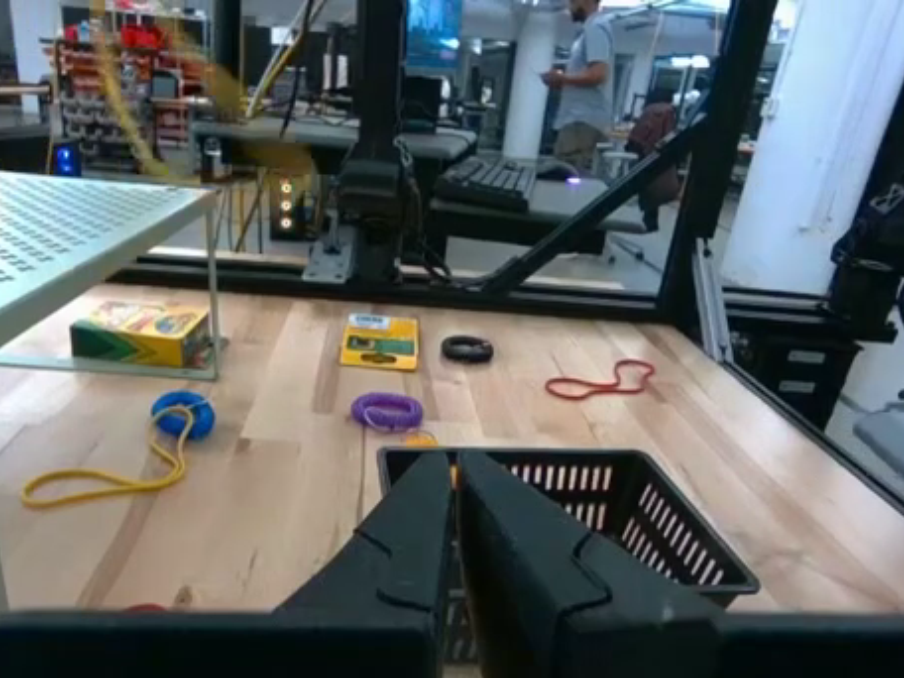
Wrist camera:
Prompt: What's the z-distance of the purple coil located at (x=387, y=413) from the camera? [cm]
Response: 49.9

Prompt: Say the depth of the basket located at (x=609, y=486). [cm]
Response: 37.3

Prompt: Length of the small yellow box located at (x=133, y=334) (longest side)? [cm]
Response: 11.7

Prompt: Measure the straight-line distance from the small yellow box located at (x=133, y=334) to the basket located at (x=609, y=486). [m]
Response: 0.399

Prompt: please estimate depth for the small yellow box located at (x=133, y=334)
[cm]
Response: 54.4

